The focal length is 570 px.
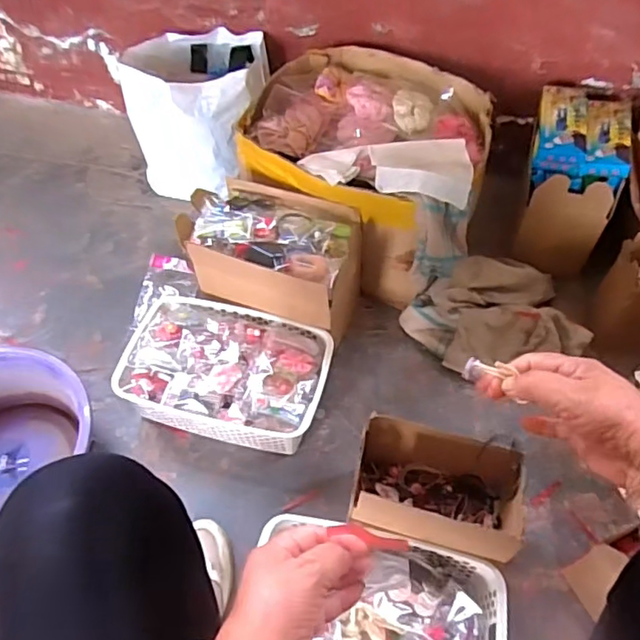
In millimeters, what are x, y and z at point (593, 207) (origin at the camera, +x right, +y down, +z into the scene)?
(452, -186, 943)

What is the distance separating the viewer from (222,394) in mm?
818

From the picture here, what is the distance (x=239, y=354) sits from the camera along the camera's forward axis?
85.7 cm

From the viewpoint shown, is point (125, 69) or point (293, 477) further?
point (125, 69)

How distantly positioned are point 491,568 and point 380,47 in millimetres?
886

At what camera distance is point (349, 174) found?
0.837 metres

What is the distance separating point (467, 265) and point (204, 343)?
45.9 cm

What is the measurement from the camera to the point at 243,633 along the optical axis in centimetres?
32.2

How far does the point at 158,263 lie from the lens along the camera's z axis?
105.2cm

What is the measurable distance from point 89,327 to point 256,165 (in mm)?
411

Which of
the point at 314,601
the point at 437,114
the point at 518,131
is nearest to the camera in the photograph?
the point at 314,601

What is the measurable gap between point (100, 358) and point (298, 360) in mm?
359

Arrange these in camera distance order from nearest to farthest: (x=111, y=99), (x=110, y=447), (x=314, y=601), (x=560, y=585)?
(x=314, y=601) → (x=560, y=585) → (x=110, y=447) → (x=111, y=99)

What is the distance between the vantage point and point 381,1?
39.25 inches

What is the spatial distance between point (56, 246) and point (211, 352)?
47.7 cm

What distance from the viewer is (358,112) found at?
3.134ft

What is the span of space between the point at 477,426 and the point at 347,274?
314 millimetres

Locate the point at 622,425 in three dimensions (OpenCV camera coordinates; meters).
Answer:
(0.193, 0.067, 0.364)

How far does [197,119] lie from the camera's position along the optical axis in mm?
1016

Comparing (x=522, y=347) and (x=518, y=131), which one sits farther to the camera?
(x=518, y=131)

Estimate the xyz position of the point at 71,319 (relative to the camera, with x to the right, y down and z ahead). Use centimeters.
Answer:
(-44.1, -0.1, 101.3)

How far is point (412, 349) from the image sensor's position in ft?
3.252

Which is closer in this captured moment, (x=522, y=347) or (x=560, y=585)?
(x=560, y=585)
